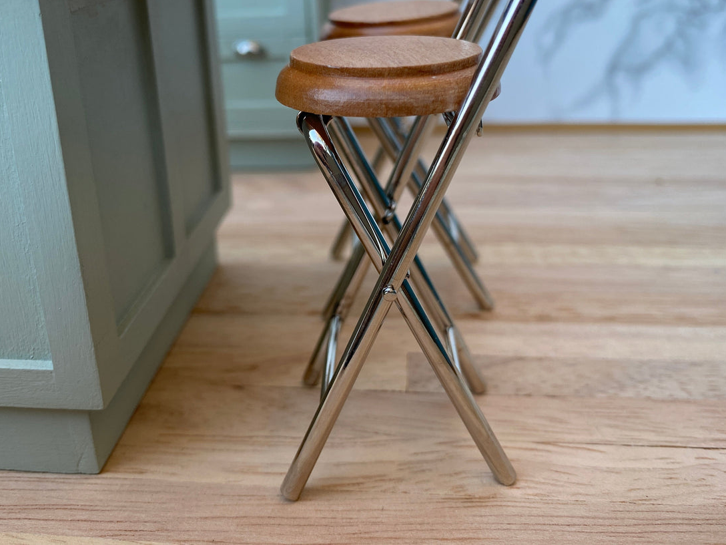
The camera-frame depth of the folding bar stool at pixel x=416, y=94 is 13.9 cm.
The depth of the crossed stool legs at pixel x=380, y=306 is 15.2 cm.
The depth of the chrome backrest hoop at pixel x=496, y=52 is 13.8 cm.
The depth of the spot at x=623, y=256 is 24.4 cm.
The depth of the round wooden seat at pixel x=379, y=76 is 14.1 cm.
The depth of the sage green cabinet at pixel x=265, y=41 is 31.0 cm.
